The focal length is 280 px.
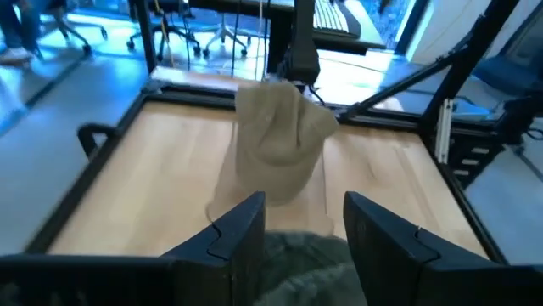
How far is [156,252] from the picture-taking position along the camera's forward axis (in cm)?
41.5

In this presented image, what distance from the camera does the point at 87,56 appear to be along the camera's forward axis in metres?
2.522

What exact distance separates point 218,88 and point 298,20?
0.281 metres

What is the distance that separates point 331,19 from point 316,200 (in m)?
0.877

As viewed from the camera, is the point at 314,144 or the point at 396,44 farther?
the point at 396,44

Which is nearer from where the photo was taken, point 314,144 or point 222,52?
point 314,144

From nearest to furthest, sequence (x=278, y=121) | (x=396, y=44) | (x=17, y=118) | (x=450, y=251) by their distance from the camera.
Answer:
1. (x=450, y=251)
2. (x=278, y=121)
3. (x=17, y=118)
4. (x=396, y=44)

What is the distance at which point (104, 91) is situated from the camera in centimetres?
215.8

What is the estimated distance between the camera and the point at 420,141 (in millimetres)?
727

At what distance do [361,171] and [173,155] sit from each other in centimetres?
40.4

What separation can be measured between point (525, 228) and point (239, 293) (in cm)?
234.5

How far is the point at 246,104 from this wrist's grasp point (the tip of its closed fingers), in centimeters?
36.0

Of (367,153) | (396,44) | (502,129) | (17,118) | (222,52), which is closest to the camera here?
(367,153)

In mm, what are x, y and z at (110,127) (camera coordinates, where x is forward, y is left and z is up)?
(553, 332, 58)

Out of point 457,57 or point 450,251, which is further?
point 457,57

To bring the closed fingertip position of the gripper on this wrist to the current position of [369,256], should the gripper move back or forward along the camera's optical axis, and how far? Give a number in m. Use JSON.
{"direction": "back", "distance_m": 0.033}

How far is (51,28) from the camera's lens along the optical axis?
8.330 ft

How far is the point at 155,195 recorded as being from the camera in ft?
1.603

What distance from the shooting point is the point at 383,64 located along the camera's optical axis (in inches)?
123.27

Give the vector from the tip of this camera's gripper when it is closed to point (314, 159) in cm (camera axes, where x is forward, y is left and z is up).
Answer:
(37.7, -6.1, 1.3)

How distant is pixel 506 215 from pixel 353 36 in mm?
1669

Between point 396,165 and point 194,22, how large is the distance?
3.117 metres

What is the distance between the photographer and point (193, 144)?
1.962ft

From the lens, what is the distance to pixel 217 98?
0.724 m

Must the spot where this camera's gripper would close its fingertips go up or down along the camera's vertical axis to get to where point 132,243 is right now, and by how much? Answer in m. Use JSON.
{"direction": "down", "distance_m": 0.116}

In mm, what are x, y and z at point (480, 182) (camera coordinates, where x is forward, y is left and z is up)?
(2002, -1521, -195)

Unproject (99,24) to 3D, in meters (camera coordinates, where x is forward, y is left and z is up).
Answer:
(2.961, 1.902, 1.432)
